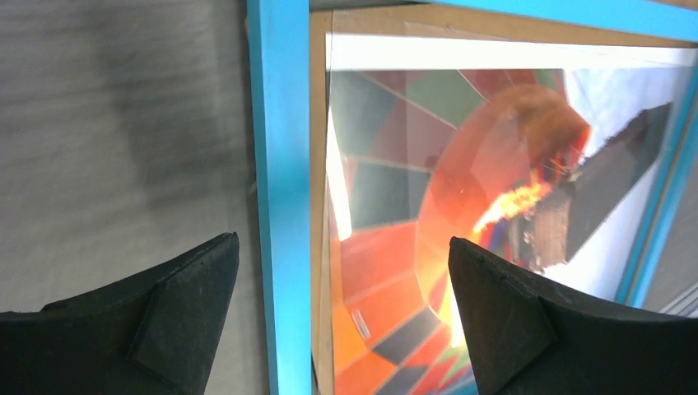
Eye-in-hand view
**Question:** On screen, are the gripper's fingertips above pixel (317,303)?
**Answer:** yes

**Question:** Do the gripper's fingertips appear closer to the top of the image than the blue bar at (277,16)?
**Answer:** no

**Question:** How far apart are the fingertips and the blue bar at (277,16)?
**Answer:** 9.5 cm

